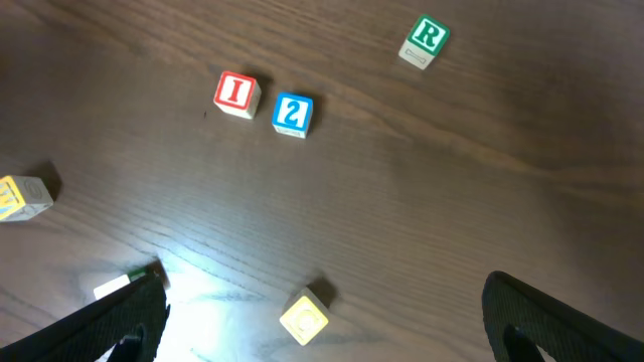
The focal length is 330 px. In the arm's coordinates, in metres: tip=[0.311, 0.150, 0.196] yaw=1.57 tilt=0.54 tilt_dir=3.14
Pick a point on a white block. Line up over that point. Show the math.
White block: at (294, 106)
Where the gripper would land: (318, 242)
Gap right in the image: about -0.022 m
Gap up in the image: about 0.117 m
Image right, in the arm's axes = (cos(yaw), sin(yaw)) = (cos(1.57), sin(1.57)) = (0.001, 1.000)
Image up, in the arm's axes = (-sin(yaw), cos(yaw)) = (-1.000, 0.001)
Move = gap right * image right + gap up * image up = -0.022 * (0.001, 1.000) + 0.117 * (-1.000, 0.001) = (-0.117, -0.022) m
Goal = tip + move = (0.311, 0.150) + (-0.117, -0.022) = (0.194, 0.128) m
Distance to move = sqrt((-0.117)^2 + (-0.022)^2) = 0.119 m
Lined up before the move (within 0.02 m)? 0.119 >= 0.02, so no
